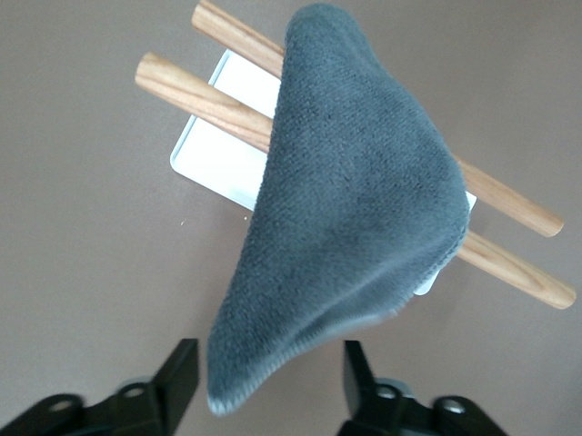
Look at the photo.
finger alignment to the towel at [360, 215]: Right 3.5 centimetres and up 6.7 centimetres
